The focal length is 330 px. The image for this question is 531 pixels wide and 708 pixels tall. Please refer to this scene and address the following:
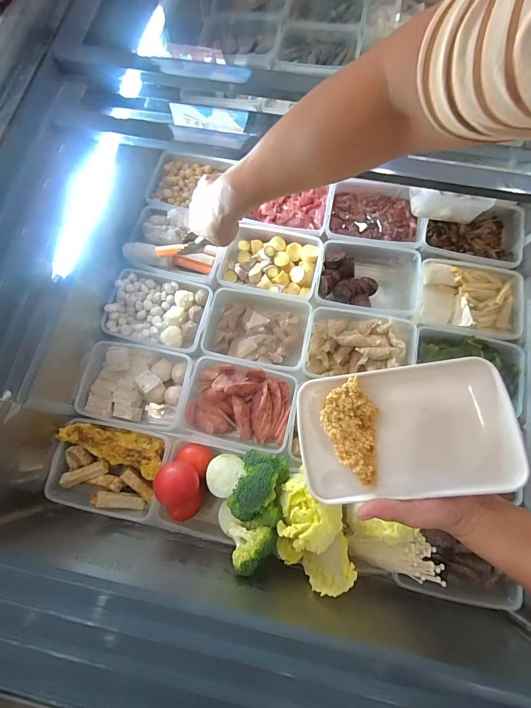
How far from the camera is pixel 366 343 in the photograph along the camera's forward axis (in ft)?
1.828

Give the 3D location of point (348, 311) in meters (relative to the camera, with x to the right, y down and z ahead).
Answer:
(0.143, -0.074, 0.569)

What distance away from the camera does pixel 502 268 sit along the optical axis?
58.9 cm

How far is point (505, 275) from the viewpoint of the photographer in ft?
1.935

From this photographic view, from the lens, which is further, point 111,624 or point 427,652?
point 427,652

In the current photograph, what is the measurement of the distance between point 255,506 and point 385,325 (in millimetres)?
354

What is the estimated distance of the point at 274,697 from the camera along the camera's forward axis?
0.280 metres

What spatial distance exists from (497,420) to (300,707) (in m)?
0.314

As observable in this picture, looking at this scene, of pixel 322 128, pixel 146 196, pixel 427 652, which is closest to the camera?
pixel 322 128

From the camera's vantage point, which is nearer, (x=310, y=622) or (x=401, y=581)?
(x=310, y=622)

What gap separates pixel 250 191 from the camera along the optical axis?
0.350 m

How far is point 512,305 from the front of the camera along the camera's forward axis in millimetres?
586

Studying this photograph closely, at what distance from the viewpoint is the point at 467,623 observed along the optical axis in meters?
0.441

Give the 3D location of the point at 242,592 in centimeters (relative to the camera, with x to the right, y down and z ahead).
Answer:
(-2.7, 27.8, 38.3)

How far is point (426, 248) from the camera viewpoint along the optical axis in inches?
23.67

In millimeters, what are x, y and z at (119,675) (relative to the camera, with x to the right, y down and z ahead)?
(-124, 273, 280)

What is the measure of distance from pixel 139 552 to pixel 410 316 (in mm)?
548

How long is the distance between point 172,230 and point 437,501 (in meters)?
0.577

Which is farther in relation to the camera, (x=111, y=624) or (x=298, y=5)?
(x=298, y=5)

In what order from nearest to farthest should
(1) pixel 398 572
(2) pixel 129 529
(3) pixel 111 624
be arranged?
(3) pixel 111 624 → (1) pixel 398 572 → (2) pixel 129 529

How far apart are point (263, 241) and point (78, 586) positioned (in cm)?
58.3

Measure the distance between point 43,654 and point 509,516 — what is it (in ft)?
1.455

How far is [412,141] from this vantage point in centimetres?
27.1
